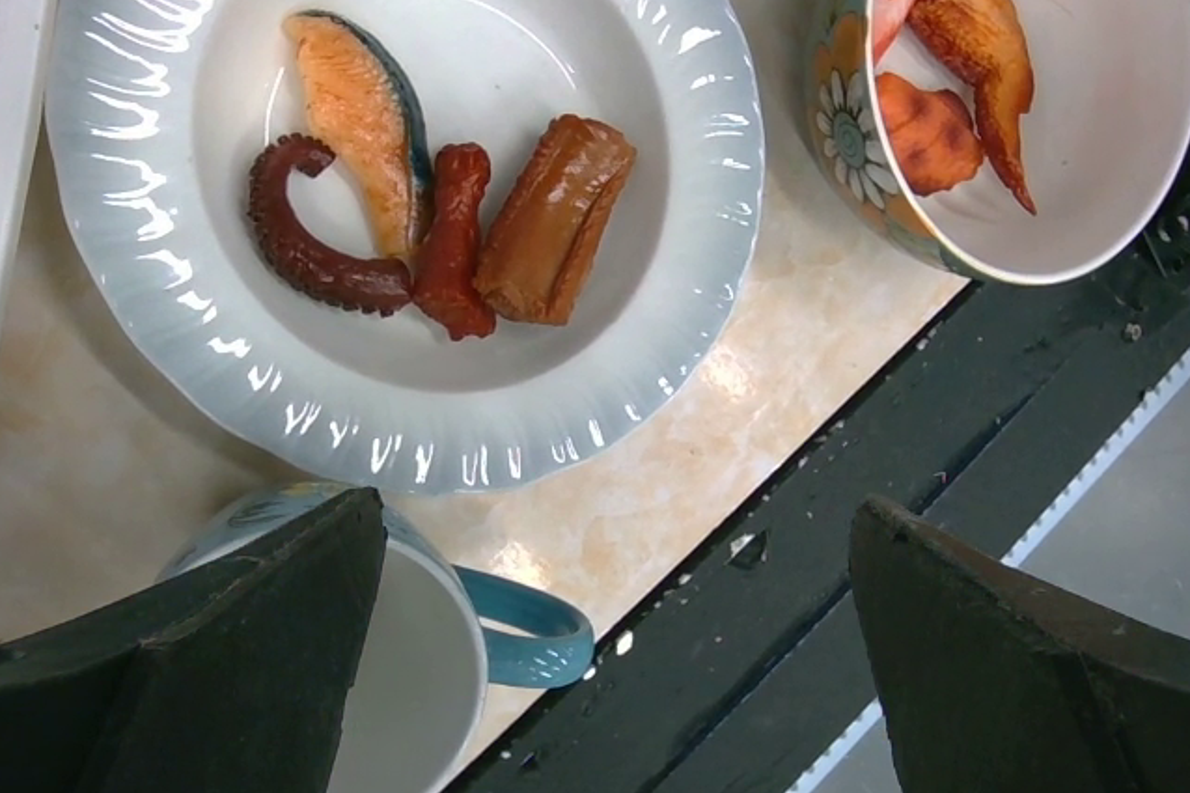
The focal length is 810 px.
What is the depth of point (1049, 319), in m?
0.381
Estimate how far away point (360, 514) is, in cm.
13.8
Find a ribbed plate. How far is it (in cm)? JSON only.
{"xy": [122, 170], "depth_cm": 21.5}
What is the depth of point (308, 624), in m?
0.115
